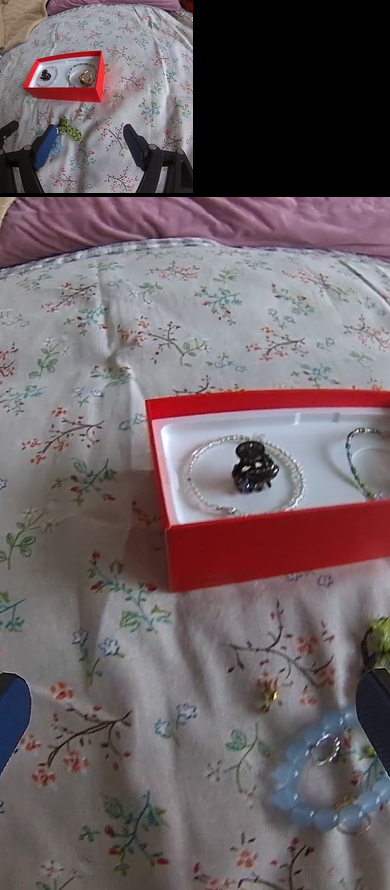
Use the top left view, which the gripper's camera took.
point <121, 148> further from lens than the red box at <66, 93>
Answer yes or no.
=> No
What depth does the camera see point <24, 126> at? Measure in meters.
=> 0.225 m
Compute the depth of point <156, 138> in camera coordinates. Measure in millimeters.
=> 161 mm
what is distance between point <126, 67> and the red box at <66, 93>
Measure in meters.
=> 0.152 m
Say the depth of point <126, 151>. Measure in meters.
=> 0.164 m
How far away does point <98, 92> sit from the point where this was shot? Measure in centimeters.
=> 18.7 cm
